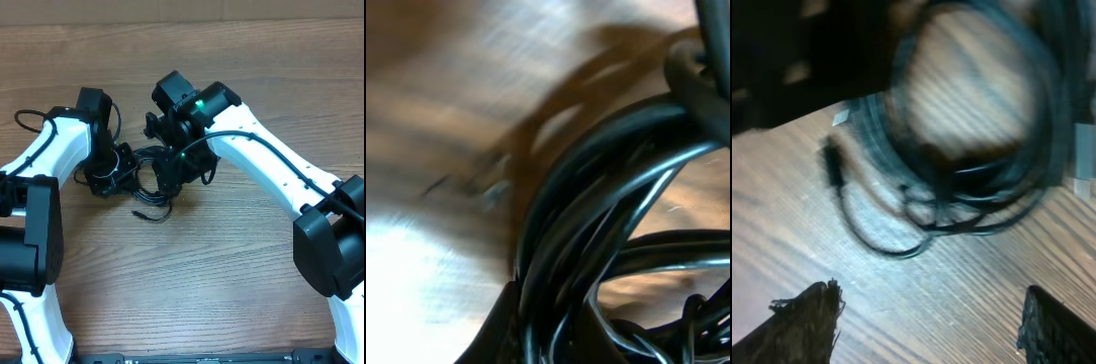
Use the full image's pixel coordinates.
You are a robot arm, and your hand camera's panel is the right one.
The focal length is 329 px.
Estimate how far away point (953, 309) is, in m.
0.200
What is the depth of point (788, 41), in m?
0.093
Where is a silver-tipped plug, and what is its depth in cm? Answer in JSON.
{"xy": [1083, 157], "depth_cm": 15.4}
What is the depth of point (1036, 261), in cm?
17.6
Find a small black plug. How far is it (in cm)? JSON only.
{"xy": [830, 162], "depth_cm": 19.4}
